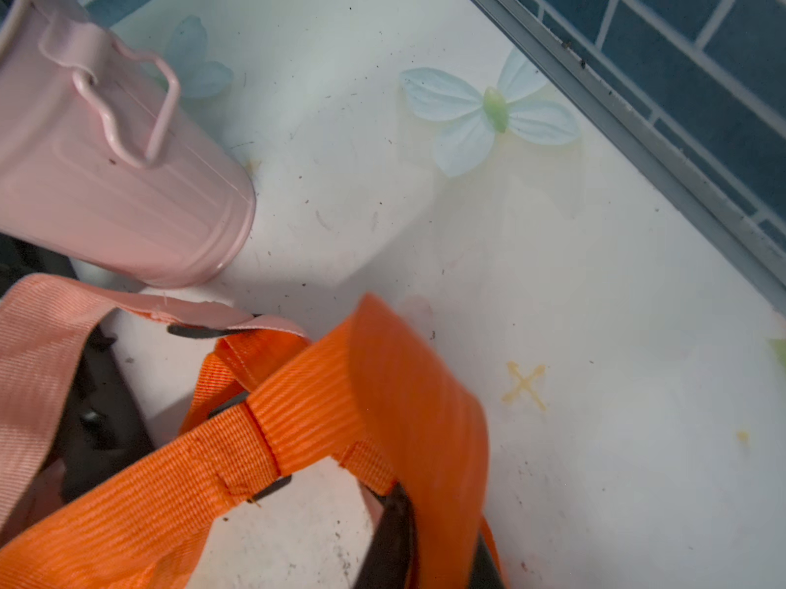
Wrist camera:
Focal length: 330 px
the orange strap at (103, 538) side-to-side offset relative to the gripper - left 4.9 inches
the pink strap at (61, 309) sideways distance from gripper - left 6.9 inches
the orange strap at (103, 538) offset from fingertips along pointing direction - 0.6 inches
forward reach from the fingertips to the pink strap at (61, 309) - 3.1 inches
Camera frame vertical offset sign from the tool axis for the pink strap at (61, 309) - up
